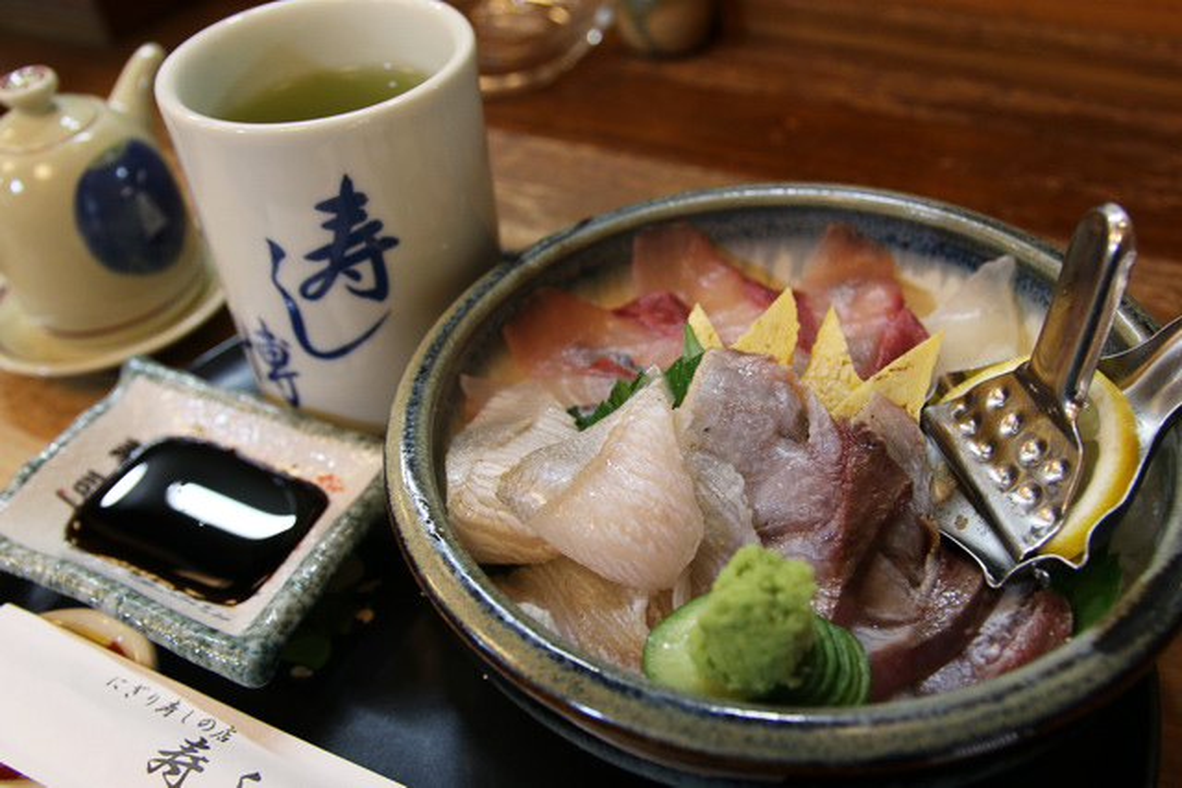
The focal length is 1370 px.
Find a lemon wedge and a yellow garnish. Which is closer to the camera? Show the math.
Lemon wedge: at (1099, 456), depth: about 30.7 cm
Yellow garnish: at (898, 381), depth: about 33.9 cm
Comparison: 30.7 < 33.9
Closer to the camera: lemon wedge
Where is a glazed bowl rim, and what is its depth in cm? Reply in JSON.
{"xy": [691, 715], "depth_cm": 26.7}
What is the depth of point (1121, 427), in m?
0.31
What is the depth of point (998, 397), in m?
0.33
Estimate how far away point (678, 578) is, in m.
0.31
